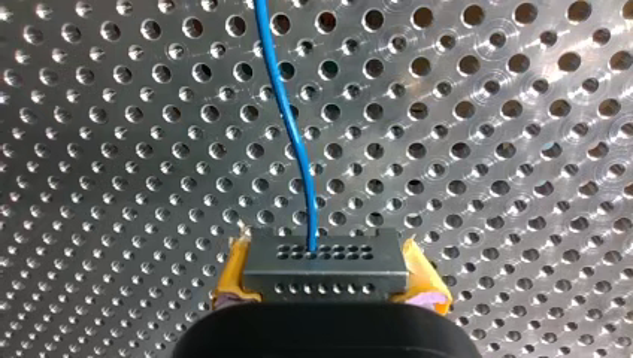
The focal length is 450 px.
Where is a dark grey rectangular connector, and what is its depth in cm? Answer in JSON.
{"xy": [354, 272], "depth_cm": 11.8}
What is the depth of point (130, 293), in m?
0.30
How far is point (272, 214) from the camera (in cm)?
24.7
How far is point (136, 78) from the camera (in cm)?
21.7
